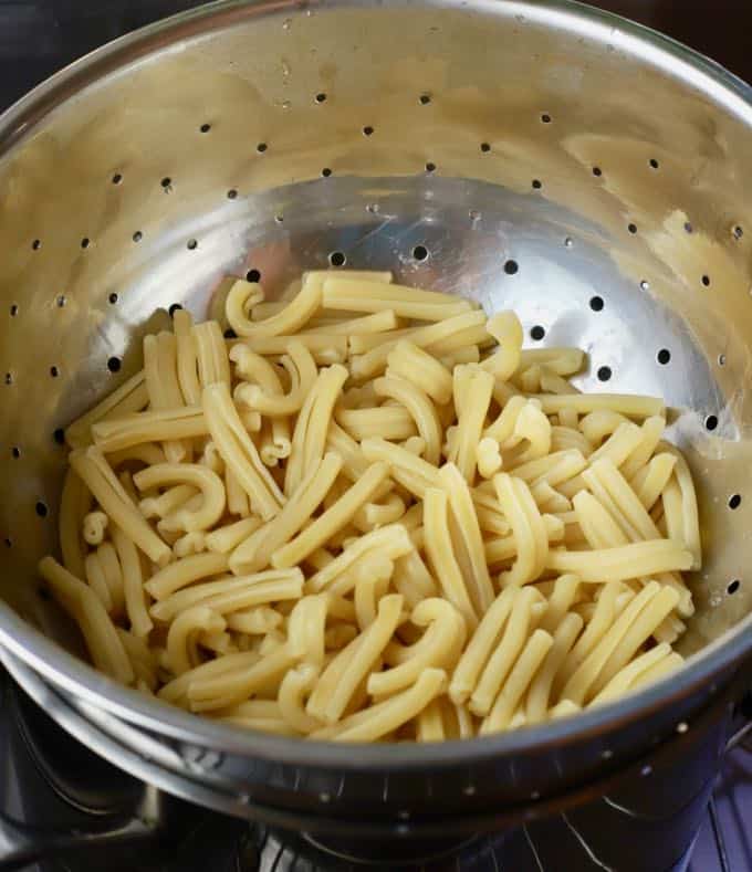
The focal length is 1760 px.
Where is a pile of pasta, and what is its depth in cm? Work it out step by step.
Position in the image: (372, 518)
Edge pixels: (62, 496), (699, 549)
Apparent size = √((699 - 62)² + (549 - 496)²) = 639 px
Actual size ≈ 19.5 cm
Depth = focal length · actual size / apparent size = 1760 · 19.5 / 639 = 53.7 cm
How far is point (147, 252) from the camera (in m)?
0.59
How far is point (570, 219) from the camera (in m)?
0.59
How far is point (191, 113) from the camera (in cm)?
56.7
